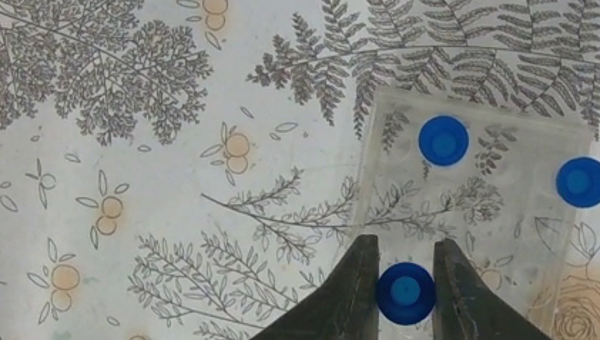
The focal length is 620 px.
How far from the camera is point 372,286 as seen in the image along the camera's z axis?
11.2 cm

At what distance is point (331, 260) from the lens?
249mm

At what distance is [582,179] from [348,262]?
0.065 meters

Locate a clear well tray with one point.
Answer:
(485, 135)

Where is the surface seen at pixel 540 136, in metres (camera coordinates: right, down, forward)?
(0.093, -0.013, 0.226)

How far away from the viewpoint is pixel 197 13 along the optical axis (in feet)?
0.881

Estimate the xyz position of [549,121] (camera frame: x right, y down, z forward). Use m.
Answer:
(0.096, -0.019, 0.225)

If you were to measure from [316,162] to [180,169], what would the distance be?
5.8 cm

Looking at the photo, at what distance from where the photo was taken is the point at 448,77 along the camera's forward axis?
237 mm

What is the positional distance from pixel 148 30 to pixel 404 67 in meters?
0.110

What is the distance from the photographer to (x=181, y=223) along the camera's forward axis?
268 millimetres

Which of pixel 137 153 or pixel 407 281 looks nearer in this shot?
pixel 407 281

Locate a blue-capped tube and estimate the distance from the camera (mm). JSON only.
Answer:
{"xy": [408, 295], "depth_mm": 123}

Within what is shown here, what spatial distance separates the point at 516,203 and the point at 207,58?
14.0 centimetres

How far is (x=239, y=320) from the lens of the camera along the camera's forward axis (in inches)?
10.21

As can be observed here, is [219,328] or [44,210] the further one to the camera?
[44,210]

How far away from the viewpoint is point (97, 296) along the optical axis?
278 millimetres

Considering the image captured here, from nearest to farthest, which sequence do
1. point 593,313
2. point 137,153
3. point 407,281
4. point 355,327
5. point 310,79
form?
1. point 355,327
2. point 407,281
3. point 593,313
4. point 310,79
5. point 137,153

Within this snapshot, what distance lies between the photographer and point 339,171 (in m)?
0.249
